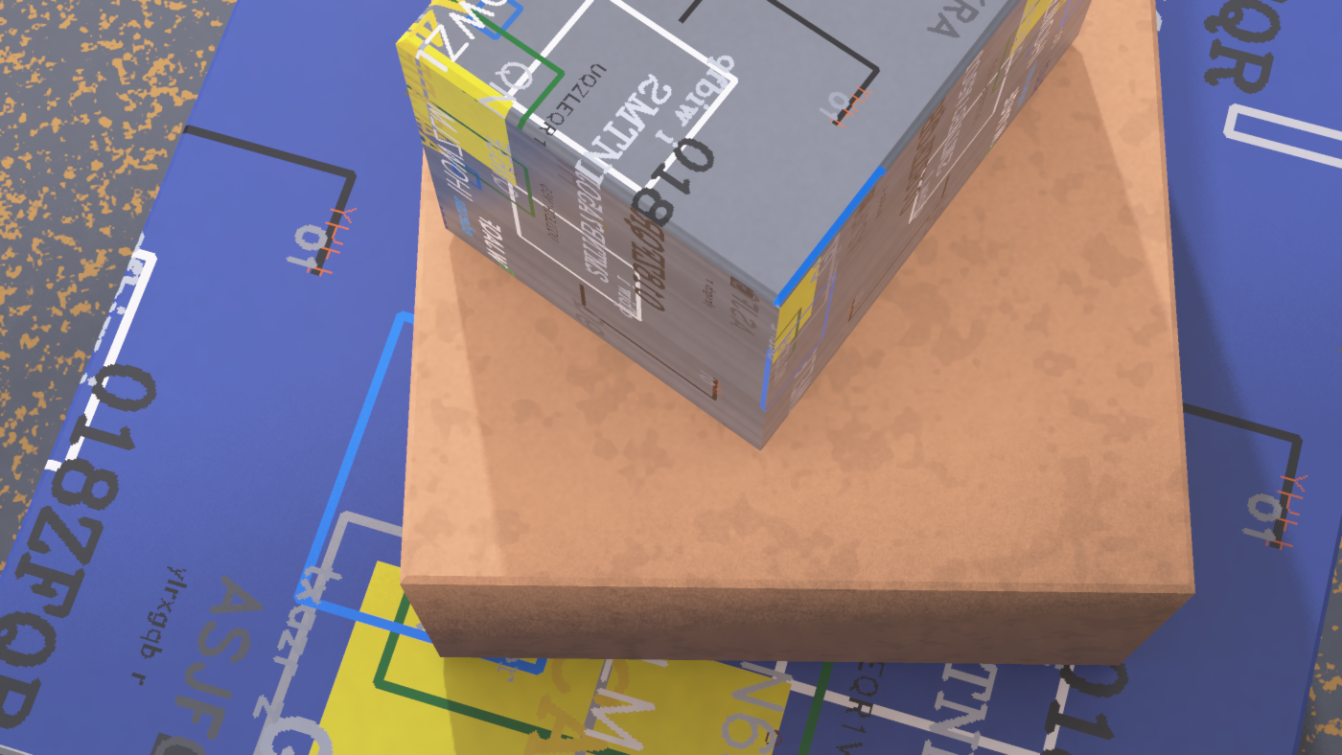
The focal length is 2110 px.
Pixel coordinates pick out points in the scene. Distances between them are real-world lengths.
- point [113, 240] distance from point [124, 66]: 4.0 cm
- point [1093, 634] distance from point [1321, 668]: 17.0 cm
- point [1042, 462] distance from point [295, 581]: 10.1 cm
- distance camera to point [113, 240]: 43.4 cm
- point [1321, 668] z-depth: 40.5 cm
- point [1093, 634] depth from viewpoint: 25.4 cm
